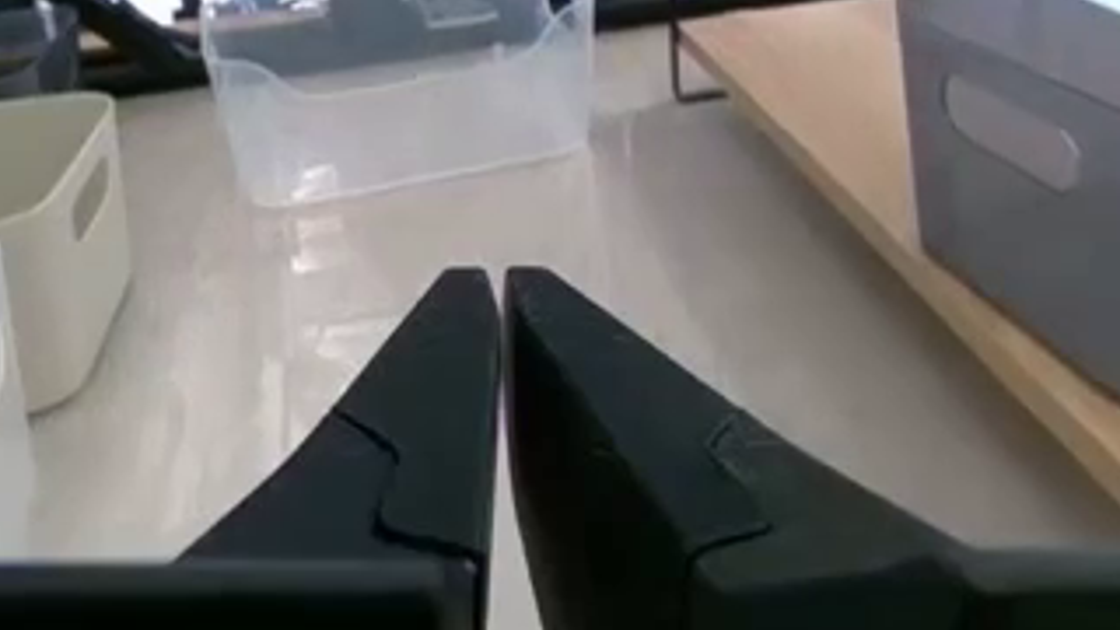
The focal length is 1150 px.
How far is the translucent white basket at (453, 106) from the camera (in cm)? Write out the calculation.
True span ≈ 18.9 cm
Opposite edges: (219, 109), (594, 37)
Span in the image = √((594 - 219)² + (109 - 37)²) = 382 px
Depth = focal length × true span / span in the image = 1150 × 18.9 / 382 = 56.9 cm
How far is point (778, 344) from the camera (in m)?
0.419
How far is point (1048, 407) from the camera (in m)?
0.309
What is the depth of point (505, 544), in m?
0.340
